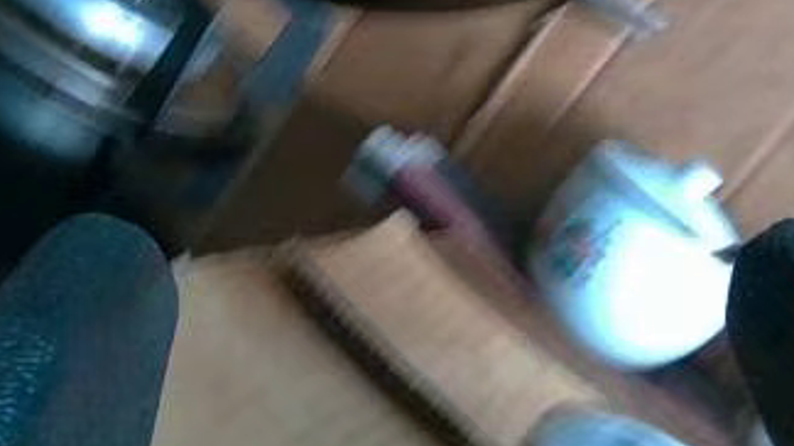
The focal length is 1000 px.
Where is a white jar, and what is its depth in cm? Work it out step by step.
Position in the image: (645, 248)
Edges: (607, 364), (659, 157)
Apparent size = √((659 - 607)² + (364 - 157)²) = 213 px
Real size ≈ 11.7 cm
Depth = focal length × real size / apparent size = 1000 × 11.7 / 213 = 54.9 cm
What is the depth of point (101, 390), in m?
0.077
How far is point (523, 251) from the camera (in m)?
0.586
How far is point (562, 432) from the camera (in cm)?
20.0
